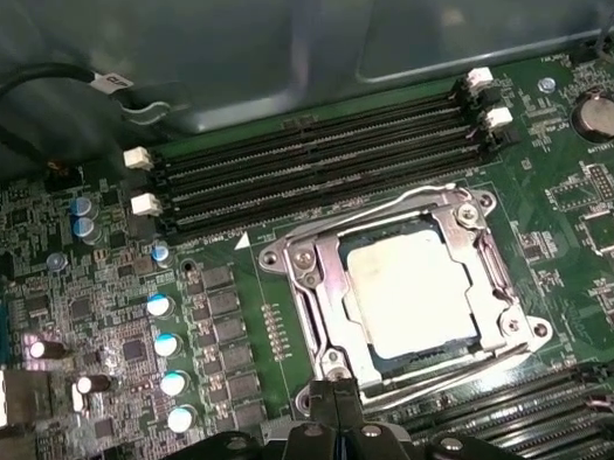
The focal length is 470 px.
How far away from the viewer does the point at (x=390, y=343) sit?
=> 170 millimeters.
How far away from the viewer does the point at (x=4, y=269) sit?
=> 175 millimeters.
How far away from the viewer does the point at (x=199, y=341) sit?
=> 174 millimeters.
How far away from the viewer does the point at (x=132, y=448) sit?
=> 164 millimeters.
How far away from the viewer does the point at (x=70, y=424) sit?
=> 165 millimeters.
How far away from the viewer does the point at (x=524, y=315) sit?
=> 177 millimeters.
